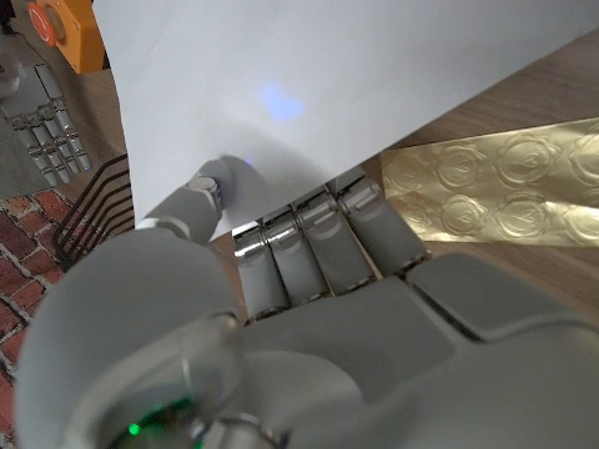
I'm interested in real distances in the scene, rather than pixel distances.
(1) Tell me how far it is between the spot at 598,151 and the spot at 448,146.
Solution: Approx. 75mm
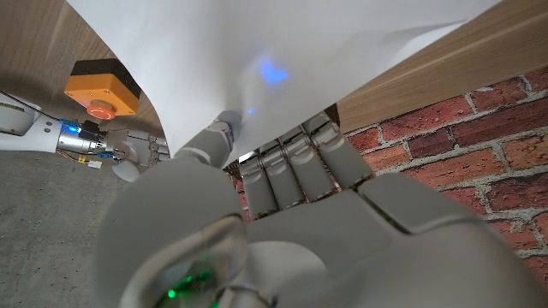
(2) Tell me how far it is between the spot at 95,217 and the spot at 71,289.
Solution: Approx. 200mm
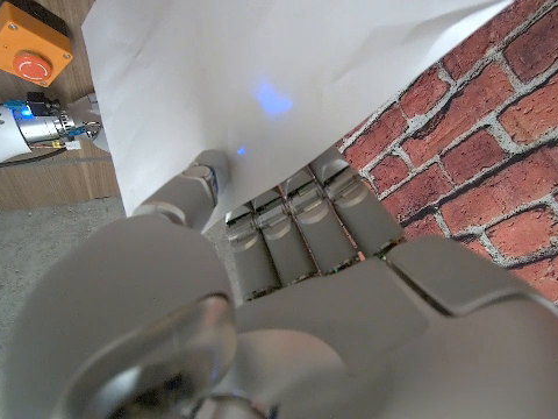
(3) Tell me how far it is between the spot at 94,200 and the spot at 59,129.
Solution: Approx. 447mm
